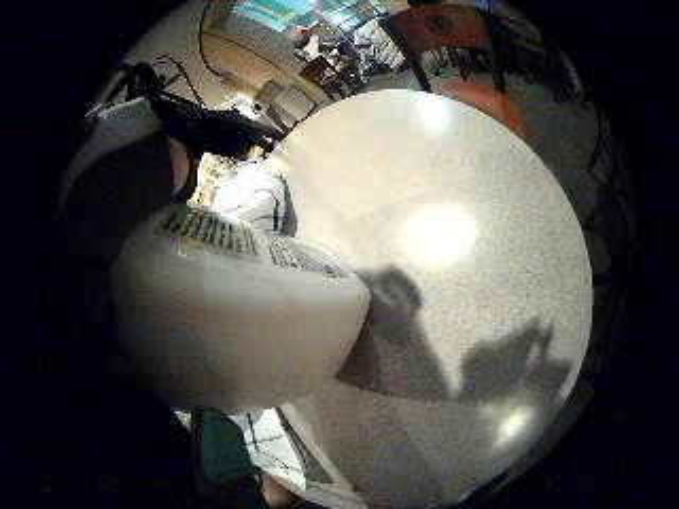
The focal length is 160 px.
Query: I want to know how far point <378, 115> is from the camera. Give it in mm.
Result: 114 millimetres
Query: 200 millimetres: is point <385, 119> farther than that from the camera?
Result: no
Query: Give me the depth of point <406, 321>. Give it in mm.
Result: 62 millimetres
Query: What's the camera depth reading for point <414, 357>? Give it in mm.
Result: 55 millimetres
